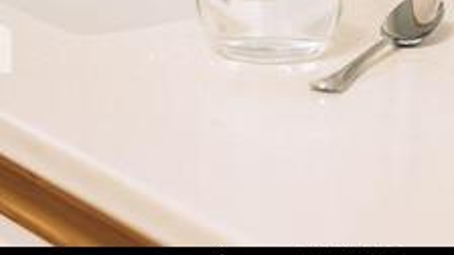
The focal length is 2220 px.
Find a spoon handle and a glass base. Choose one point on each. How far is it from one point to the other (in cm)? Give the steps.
Spoon handle: at (349, 69), depth: about 108.2 cm
Glass base: at (270, 49), depth: about 110.8 cm
Offset in the image plane: about 4.0 cm
Depth offset = 110.8 - 108.2 = 2.6 cm
Straight-line distance = sqrt(offset in the image plane^2 + depth offset^2) = sqrt(4.0^2 + 2.6^2) = 4.8 cm
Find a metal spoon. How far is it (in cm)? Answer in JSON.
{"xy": [392, 35], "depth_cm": 113.8}
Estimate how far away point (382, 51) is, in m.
1.128
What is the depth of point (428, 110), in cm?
104.9
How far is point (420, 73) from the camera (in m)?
1.098
